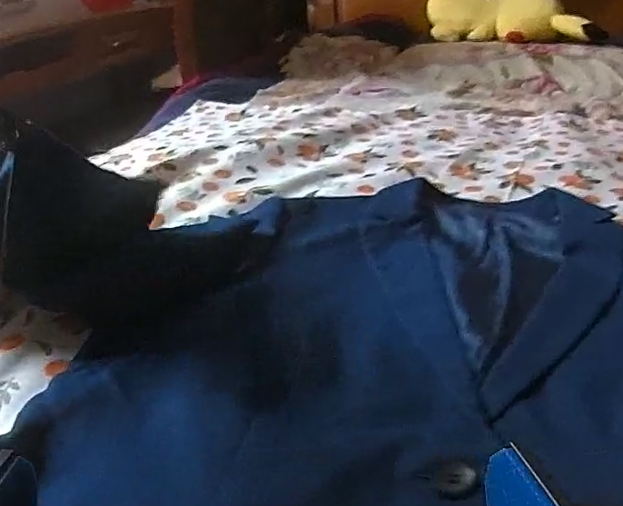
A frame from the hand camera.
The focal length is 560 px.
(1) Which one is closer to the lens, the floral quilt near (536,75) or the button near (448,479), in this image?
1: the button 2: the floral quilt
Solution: 1: the button
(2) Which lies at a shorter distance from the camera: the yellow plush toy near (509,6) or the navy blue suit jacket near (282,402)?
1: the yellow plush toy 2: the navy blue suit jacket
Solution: 2: the navy blue suit jacket
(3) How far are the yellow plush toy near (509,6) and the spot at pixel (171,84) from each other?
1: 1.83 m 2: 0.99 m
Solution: 2: 0.99 m
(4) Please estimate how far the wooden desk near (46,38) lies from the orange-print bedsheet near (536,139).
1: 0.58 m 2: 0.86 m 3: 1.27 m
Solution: 3: 1.27 m
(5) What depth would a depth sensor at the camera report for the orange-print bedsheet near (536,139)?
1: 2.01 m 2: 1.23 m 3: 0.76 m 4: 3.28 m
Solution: 3: 0.76 m
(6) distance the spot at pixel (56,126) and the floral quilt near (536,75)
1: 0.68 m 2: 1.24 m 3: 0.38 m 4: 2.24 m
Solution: 2: 1.24 m
